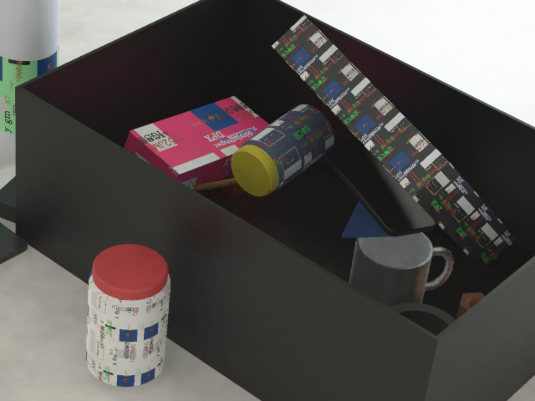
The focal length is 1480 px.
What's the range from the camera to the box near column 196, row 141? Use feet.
Maybe 6.0 ft.
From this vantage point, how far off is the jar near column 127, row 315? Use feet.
The camera is 5.2 ft from the jar near column 127, row 315.
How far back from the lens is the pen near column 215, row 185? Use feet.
Roughly 6.0 ft from the viewpoint.
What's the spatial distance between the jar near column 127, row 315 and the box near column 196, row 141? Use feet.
Best guess: 1.1 ft.
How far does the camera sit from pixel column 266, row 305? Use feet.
Somewhere near 5.2 ft.
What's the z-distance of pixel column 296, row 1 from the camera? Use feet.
That's 7.9 ft.
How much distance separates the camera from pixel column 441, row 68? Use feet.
Its depth is about 7.5 ft.
